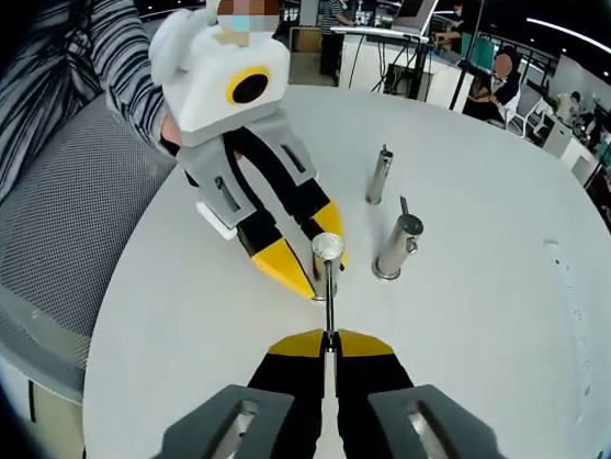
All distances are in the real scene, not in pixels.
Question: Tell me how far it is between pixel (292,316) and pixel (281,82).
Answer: 16.5 centimeters.

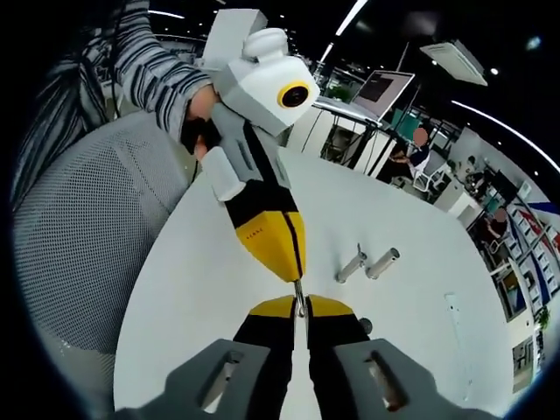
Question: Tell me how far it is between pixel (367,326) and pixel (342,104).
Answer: 75.7 centimeters.

